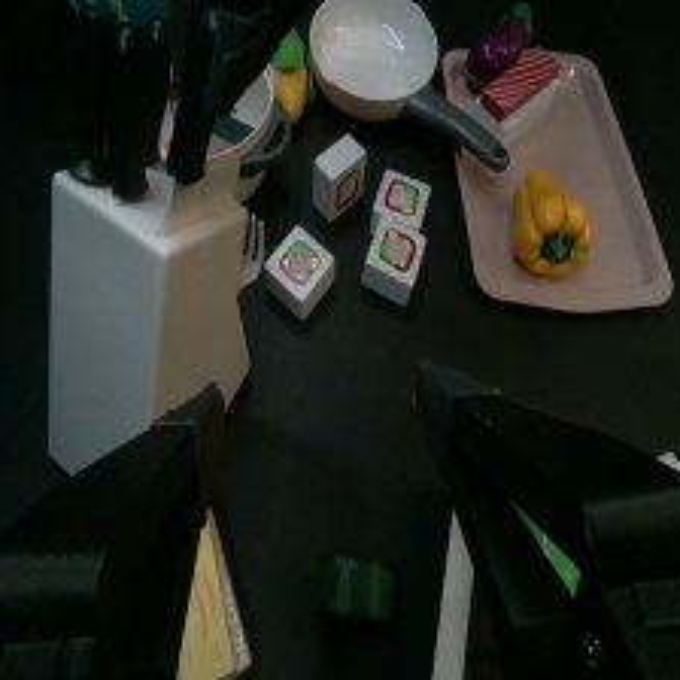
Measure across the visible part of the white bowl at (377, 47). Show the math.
True size ≈ 11.6 cm
Opposite edges: (311, 53), (438, 53)
Apparent size = 438 − 311 = 127 px
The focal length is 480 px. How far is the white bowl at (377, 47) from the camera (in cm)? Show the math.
Distance = focal length × true size / apparent size = 480 × 11.6 / 127 = 43.8 cm
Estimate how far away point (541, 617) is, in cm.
10.1
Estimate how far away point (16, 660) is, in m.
0.07
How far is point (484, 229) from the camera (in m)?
0.37
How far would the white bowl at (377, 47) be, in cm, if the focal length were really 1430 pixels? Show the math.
Distance = focal length × true size / apparent size = 1430 × 11.6 / 127 = 130.6 cm
